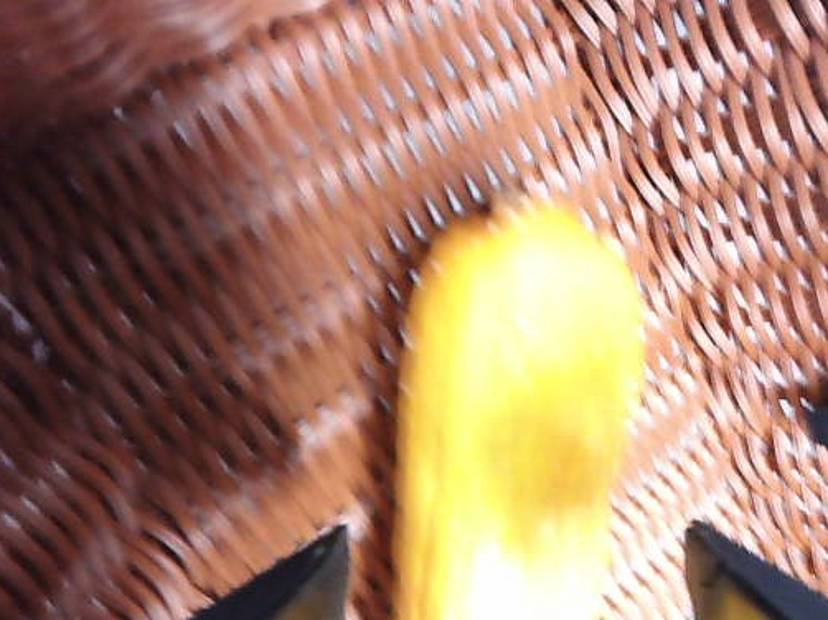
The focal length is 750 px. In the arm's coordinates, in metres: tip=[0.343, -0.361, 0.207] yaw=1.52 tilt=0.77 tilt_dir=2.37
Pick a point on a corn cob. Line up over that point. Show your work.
Corn cob: at (507, 497)
Spot straight below the gripper: (396, 547)
Error right in the picture ~ 0.017 m
Error up in the picture ~ 0.012 m
Picture right, in the arm's axes = (cos(yaw), sin(yaw)) = (cos(1.52), sin(1.52)) = (0.051, 0.999)
Picture up, in the arm's axes = (-sin(yaw), cos(yaw)) = (-0.999, 0.051)
Move = error right * picture right + error up * picture up = 0.017 * (0.051, 0.999) + 0.012 * (-0.999, 0.051) = (-0.011, 0.018) m
New position = tip + move = (0.343, -0.361) + (-0.011, 0.018) = (0.332, -0.343) m
Length of the move = sqrt((-0.011)**2 + 0.018**2) = 0.021 m
Lined up to begin with (within 0.02 m)? 0.021 >= 0.02, so no
